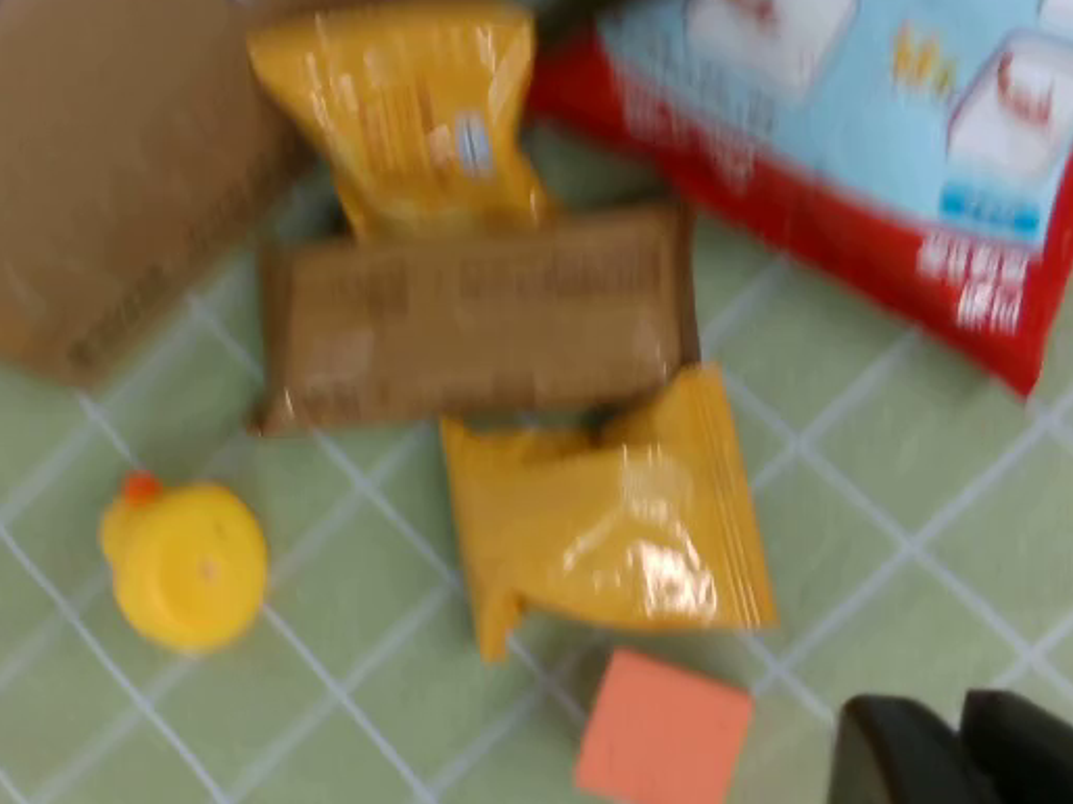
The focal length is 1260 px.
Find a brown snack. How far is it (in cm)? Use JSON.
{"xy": [568, 312], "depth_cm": 34.0}
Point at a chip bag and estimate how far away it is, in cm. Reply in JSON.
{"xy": [621, 527], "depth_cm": 30.9}
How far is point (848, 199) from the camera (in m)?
0.300
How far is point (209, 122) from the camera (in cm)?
31.4
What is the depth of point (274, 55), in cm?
30.5
